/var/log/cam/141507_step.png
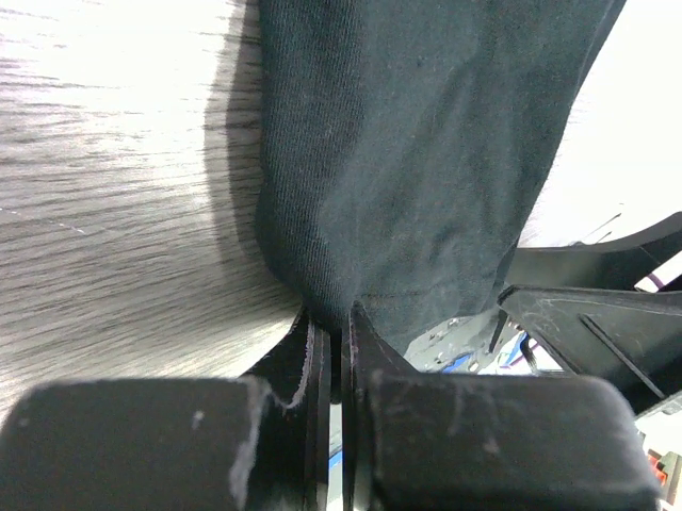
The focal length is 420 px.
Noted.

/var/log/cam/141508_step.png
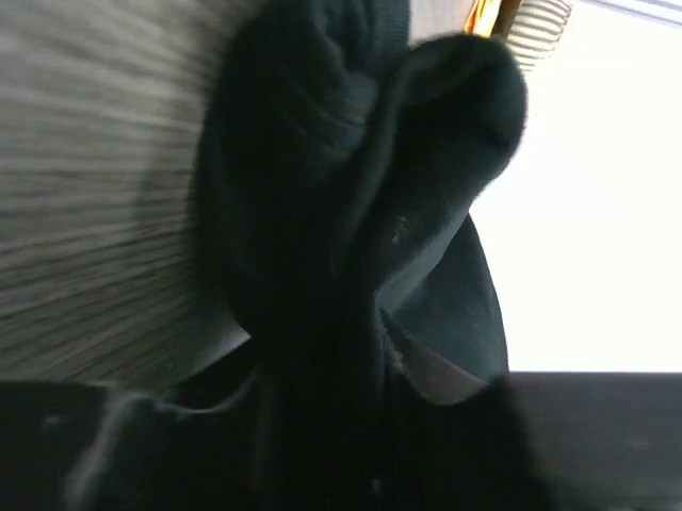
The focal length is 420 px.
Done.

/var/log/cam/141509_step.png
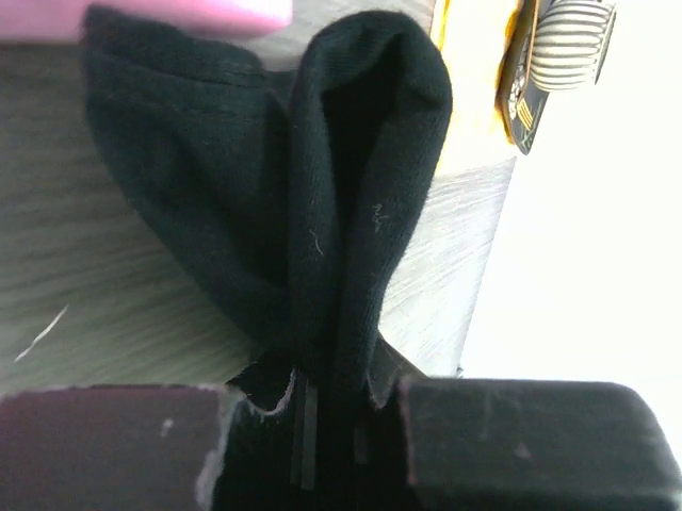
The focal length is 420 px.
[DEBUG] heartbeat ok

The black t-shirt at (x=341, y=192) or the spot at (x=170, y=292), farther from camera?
The spot at (x=170, y=292).
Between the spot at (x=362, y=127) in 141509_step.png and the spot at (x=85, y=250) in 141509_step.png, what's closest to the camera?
The spot at (x=362, y=127) in 141509_step.png.
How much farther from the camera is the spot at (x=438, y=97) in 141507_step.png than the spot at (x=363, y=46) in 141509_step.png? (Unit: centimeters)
4.8 centimetres.
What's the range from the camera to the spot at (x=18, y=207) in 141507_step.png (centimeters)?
~7.3 centimetres.
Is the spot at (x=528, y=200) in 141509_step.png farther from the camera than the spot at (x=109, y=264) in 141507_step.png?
Yes.
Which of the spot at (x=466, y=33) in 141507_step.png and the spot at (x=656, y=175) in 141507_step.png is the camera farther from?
The spot at (x=656, y=175) in 141507_step.png.
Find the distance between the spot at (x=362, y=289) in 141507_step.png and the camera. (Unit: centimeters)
~15.6 centimetres.
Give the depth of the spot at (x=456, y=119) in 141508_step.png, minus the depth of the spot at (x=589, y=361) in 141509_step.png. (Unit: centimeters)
-60.2 centimetres.
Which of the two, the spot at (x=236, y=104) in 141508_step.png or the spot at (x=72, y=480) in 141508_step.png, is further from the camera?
The spot at (x=236, y=104) in 141508_step.png.
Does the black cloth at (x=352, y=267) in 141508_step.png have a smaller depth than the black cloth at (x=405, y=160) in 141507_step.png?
Yes.
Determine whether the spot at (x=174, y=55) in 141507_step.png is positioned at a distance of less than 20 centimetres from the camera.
Yes.
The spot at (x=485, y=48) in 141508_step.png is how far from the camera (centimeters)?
~9.3 centimetres.
